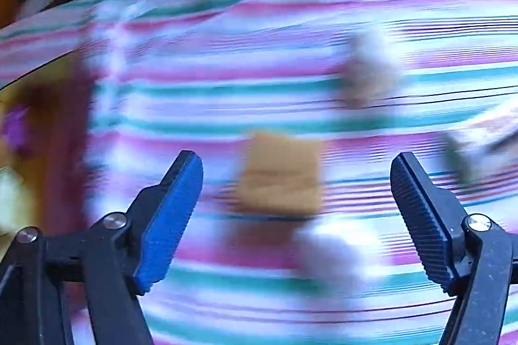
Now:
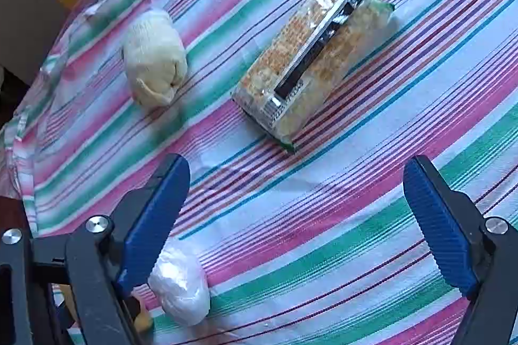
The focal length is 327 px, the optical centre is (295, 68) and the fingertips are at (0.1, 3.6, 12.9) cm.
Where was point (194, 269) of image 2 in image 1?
[378, 245]
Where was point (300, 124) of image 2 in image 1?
[486, 176]
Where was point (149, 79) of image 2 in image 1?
[383, 78]
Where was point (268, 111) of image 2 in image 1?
[468, 157]
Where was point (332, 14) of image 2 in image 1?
out of view
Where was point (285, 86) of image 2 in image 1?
[492, 147]
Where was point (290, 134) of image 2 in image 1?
[474, 180]
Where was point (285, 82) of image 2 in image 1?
[491, 144]
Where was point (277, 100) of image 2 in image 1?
[479, 153]
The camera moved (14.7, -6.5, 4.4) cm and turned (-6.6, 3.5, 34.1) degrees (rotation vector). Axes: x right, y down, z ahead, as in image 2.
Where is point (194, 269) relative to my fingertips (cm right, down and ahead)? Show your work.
Match in image 1: (378, 245)
Lens distortion: too large to triangulate
Depth: about 15.4 cm
Right of the camera: about -5.7 cm
Down from the camera: about 11.4 cm
From the fingertips = (right, down, depth) - fingertips = (-5.7, 11.4, 15.4) - (0.1, 3.6, 12.9) = (-5.8, 7.8, 2.5) cm
Would closing now pinch that exact spot? no
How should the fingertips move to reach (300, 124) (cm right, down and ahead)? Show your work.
Match in image 1: (486, 176)
Lens distortion: too large to triangulate
Depth: about 18.0 cm
Right of the camera = (x - centre x) * depth / focal length = (300 - 295) * 18.0 / 327 = 0.3 cm
Down from the camera = (y - centre y) * depth / focal length = (124 - 68) * 18.0 / 327 = 3.1 cm
From the fingertips = (right, down, depth) - fingertips = (0.3, 3.1, 18.0) - (0.1, 3.6, 12.9) = (0.2, -0.5, 5.1) cm
Would closing now pinch that exact spot? no
